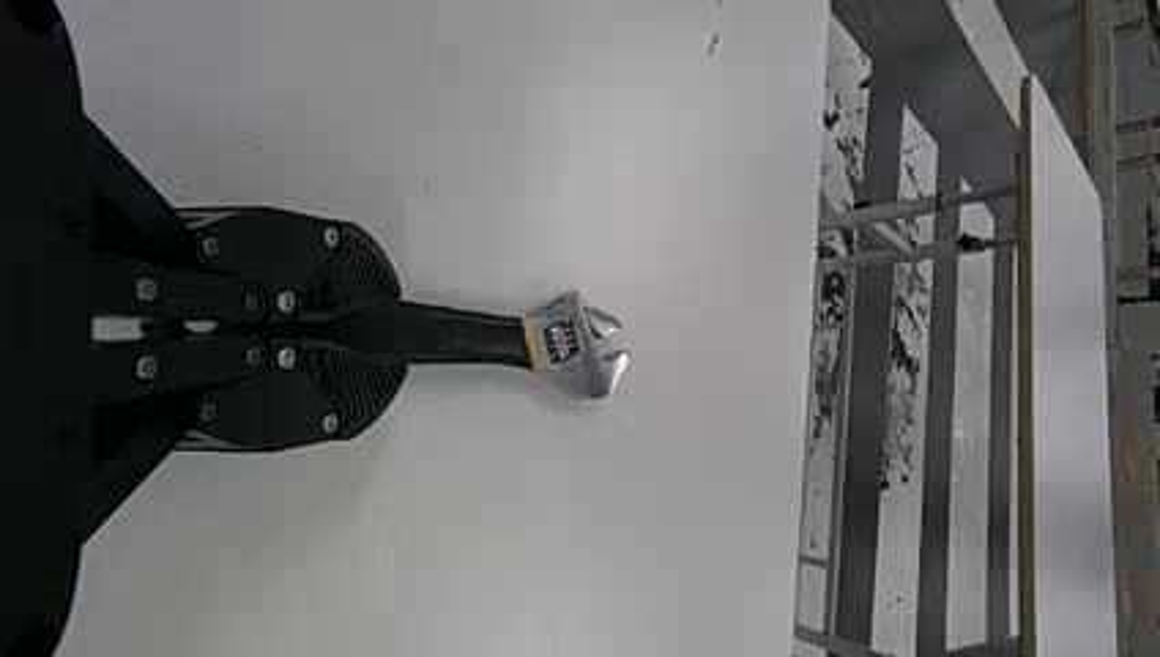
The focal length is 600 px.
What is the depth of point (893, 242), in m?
1.43
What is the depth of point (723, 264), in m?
0.37
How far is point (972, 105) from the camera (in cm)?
324.8
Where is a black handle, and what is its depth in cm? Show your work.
Pixel: (417, 335)
Edges: (424, 362), (432, 308)
Apparent span = √((432 - 424)² + (362 - 308)²) = 55 px
True span ≈ 2.0 cm
Distance from the camera = focal length × true span / apparent span = 600 × 2.0 / 55 = 21.8 cm
